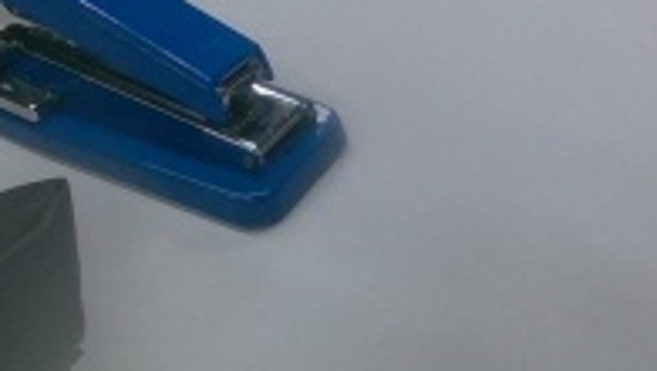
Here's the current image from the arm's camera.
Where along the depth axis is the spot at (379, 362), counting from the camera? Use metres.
0.171 m

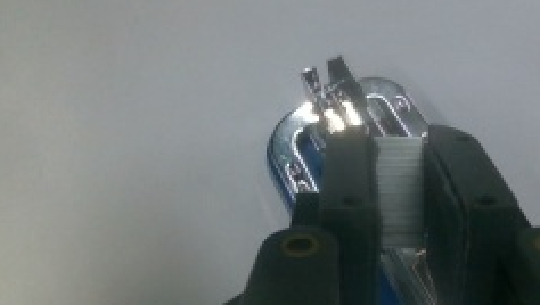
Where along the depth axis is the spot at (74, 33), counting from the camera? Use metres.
0.242 m

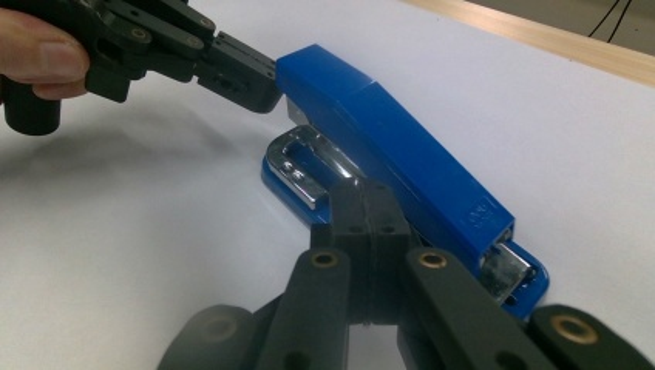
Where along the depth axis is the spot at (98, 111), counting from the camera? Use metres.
0.223 m

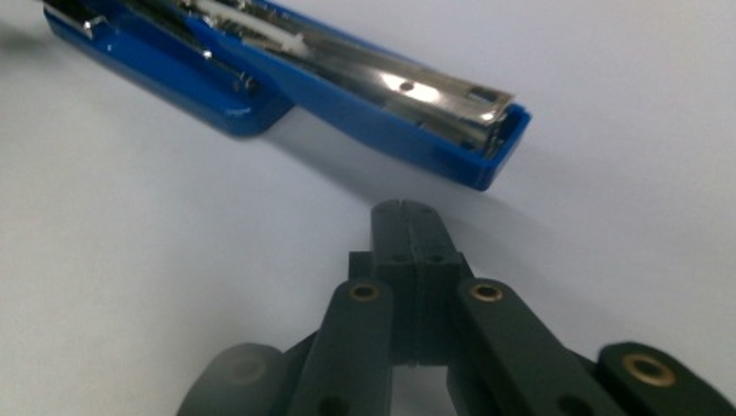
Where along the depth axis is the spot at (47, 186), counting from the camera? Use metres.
0.128 m

